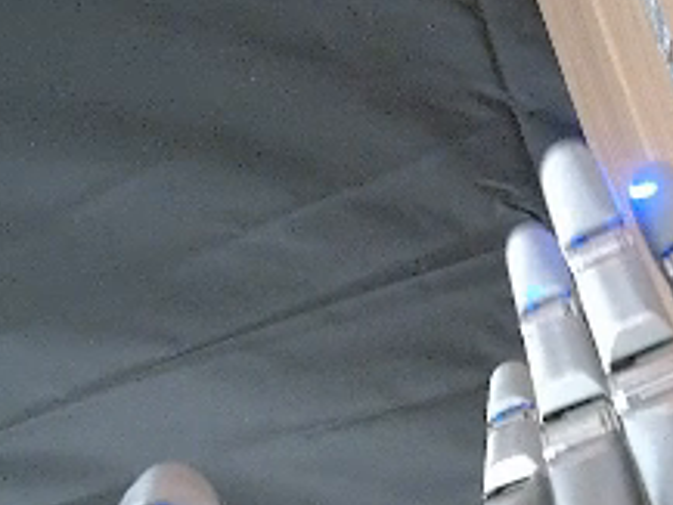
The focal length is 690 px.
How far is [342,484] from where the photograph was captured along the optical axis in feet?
2.069

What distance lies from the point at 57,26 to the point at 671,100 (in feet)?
2.154

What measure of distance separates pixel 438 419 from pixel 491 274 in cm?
13.1

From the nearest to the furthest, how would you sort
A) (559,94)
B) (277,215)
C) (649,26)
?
1. (649,26)
2. (559,94)
3. (277,215)

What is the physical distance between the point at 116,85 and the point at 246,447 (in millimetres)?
353

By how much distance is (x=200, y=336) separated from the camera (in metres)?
0.705

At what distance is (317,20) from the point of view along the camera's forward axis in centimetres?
72.5

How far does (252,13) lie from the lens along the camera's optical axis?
2.461 ft

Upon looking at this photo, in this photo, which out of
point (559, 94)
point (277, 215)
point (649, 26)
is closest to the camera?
point (649, 26)

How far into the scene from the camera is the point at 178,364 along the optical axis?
707 mm

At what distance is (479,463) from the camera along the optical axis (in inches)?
23.24

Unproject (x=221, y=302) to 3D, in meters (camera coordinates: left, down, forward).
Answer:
(0.102, 0.047, 0.703)

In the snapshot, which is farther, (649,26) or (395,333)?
(395,333)

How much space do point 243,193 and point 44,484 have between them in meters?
0.325

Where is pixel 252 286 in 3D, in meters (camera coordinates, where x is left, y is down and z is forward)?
(0.073, 0.033, 0.696)

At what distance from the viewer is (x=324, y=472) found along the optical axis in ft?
2.096

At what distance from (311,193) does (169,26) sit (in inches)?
8.45

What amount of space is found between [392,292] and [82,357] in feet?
1.026

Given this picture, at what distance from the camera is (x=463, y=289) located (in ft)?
2.048

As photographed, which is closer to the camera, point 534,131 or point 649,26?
point 649,26

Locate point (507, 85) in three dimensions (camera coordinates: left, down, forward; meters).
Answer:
(-0.159, -0.140, 0.648)

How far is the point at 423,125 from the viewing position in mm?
668
